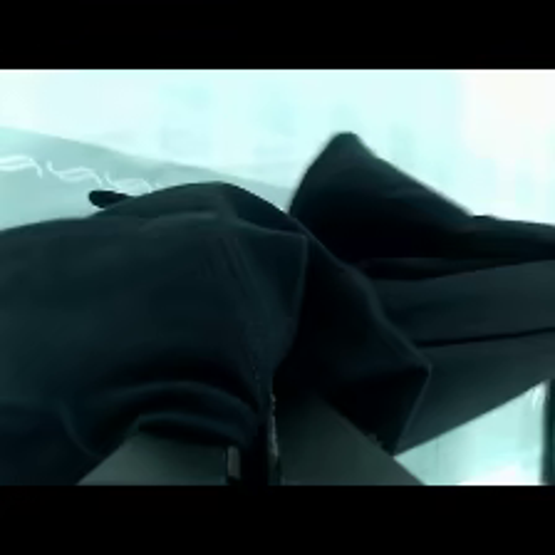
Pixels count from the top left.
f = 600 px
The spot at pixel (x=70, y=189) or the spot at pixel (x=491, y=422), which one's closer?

The spot at pixel (x=70, y=189)

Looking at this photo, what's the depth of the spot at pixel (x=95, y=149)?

12.3 inches

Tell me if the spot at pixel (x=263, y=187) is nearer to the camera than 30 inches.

Yes

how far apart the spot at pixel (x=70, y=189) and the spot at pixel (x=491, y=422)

18.1 inches

